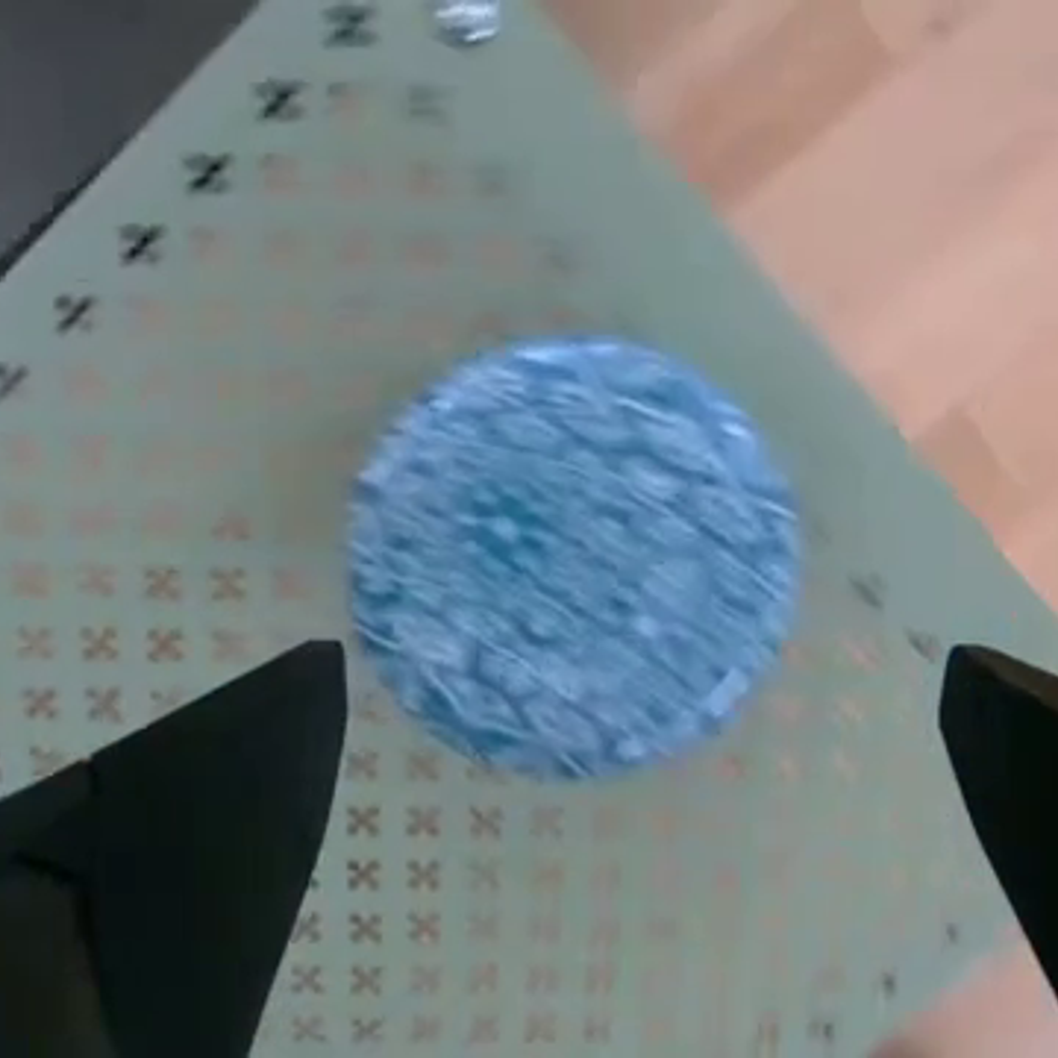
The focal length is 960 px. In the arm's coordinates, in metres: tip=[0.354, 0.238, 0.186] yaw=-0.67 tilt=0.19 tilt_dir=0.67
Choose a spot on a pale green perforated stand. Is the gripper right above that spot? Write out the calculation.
Pale green perforated stand: pixel (51, 553)
Going straight down, the gripper lands at: (630, 617)
Gap right in the image ~ -0.096 m
Gap up in the image ~ 0.004 m
Image right, in the arm's axes = (cos(yaw), sin(yaw)) = (cos(-0.67), sin(-0.67)) = (0.784, -0.621)
Image up, in the arm's axes = (-sin(yaw), cos(yaw)) = (0.621, 0.784)
Move = gap right * image right + gap up * image up = -0.096 * (0.784, -0.621) + 0.004 * (0.621, 0.784) = (-0.073, 0.063) m
New position = tip + move = (0.354, 0.238) + (-0.073, 0.063) = (0.281, 0.301) m
Length of the move = sqrt((-0.073)**2 + 0.063**2) = 0.096 m
Lined up (within 0.02 m)? 0.096 >= 0.02, so no
